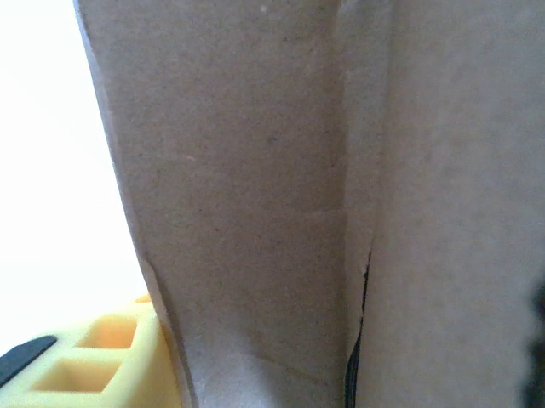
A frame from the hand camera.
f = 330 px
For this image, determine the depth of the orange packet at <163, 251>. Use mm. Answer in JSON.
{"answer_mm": null}
At which pixel can you see the cardboard, and how far away, in mm? Answer in JSON.
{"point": [255, 195], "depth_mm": 62}
